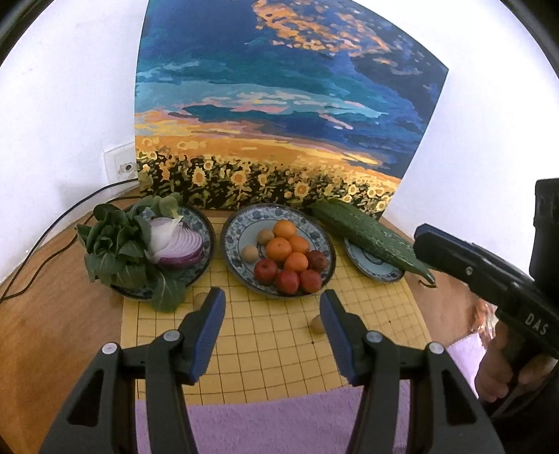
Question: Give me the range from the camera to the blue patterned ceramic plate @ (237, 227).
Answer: It's roughly 0.339 meters from the lens.

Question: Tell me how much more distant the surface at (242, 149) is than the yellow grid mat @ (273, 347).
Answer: The surface at (242, 149) is farther by 0.076 meters.

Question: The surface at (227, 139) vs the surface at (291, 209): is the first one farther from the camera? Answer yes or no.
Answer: No.

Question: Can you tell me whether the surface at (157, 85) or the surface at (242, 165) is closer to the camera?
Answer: Closer: the surface at (157, 85)

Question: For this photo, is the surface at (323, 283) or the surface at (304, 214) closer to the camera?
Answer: The surface at (323, 283) is nearer.

